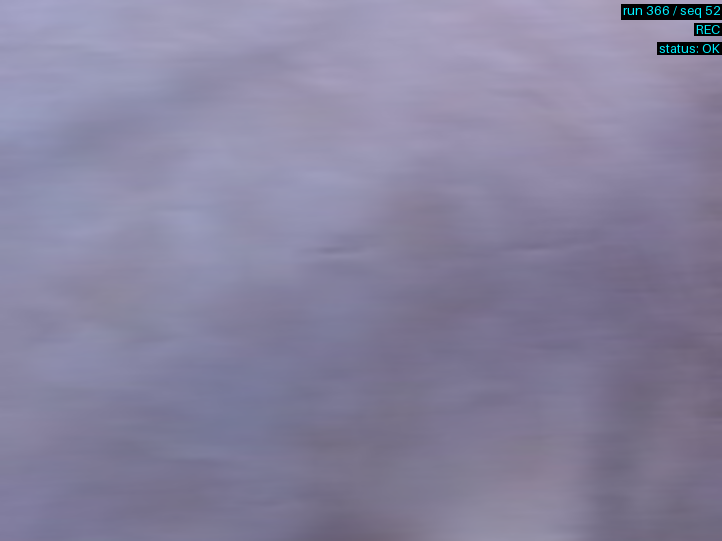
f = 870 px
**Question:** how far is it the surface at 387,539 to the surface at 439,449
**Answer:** 1.0 in

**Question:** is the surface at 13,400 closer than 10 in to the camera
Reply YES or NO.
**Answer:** YES

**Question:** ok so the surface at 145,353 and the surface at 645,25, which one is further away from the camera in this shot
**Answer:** the surface at 645,25

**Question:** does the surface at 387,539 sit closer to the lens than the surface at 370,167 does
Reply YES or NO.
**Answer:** YES

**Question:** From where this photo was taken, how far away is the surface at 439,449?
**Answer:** 7.3 in

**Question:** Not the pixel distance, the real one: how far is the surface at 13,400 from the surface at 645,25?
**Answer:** 12.5 in

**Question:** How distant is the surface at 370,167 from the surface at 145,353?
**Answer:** 3.5 in

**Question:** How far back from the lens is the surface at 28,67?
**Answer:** 8.5 in

